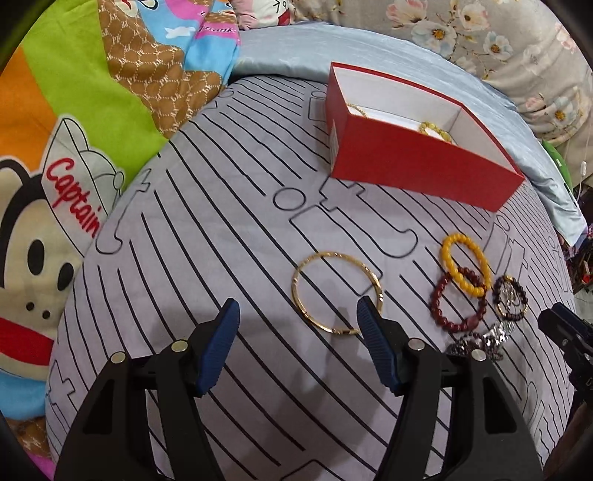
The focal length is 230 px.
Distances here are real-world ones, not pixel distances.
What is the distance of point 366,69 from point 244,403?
1.241 feet

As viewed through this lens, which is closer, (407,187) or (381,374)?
(381,374)

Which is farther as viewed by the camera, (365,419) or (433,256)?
(433,256)

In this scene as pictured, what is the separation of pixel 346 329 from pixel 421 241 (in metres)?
0.098

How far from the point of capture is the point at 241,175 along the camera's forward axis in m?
0.187

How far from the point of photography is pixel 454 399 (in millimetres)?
53

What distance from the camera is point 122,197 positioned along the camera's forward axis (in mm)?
168

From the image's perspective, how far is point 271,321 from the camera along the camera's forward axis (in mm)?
131

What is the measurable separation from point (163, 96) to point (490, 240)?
18.79 inches

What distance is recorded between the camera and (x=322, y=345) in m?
0.126

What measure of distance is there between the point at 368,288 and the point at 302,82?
34.4 centimetres

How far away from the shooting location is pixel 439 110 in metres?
0.266

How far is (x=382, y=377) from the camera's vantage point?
2.83 inches

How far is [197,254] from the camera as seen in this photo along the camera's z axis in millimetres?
147

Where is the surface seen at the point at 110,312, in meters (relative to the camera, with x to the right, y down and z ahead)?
(-0.132, 0.051, 0.116)

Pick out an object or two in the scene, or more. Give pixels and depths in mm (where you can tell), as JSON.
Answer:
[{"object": "flat gold bangle", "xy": [335, 292]}, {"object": "lilac bedsheet", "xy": [222, 259], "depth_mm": 147}]

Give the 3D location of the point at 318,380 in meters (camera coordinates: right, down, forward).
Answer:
(0.013, 0.082, 0.115)

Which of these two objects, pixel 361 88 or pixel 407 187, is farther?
pixel 361 88
